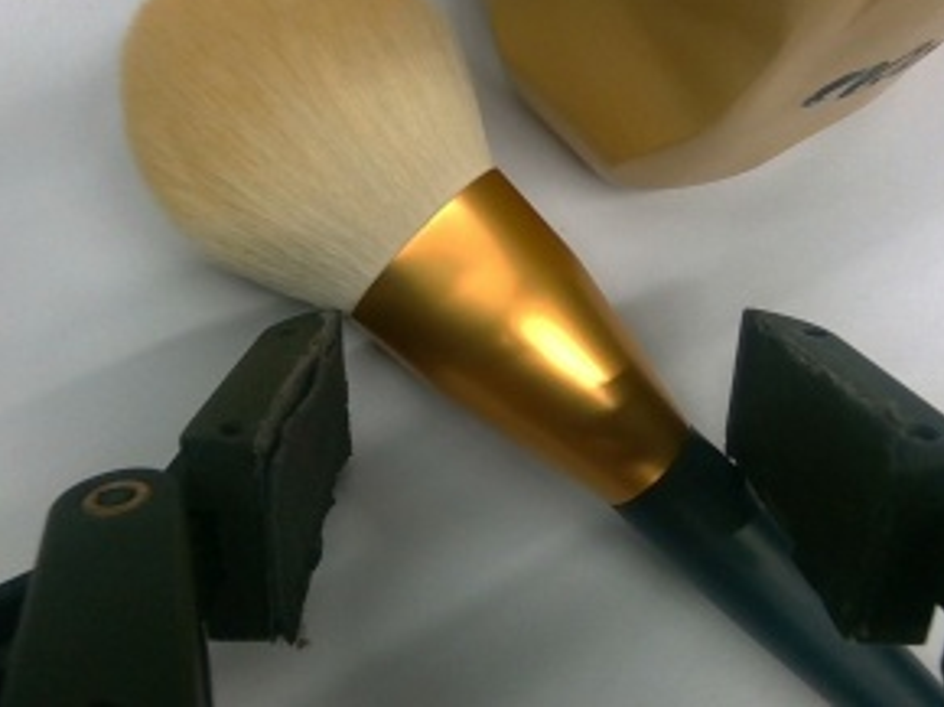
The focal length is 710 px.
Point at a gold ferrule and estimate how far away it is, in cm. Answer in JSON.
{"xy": [486, 307], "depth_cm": 9.7}
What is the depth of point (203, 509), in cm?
6.5
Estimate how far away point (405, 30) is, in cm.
9.3
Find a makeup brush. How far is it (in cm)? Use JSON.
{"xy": [304, 122], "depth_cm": 8.9}
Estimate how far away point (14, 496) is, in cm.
10.5
